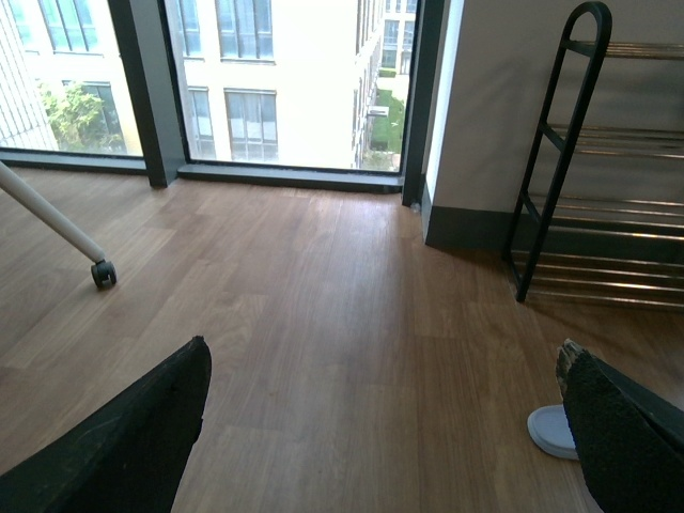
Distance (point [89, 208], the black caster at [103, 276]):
49 cm
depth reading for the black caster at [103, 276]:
96 cm
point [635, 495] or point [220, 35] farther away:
Point [220, 35]
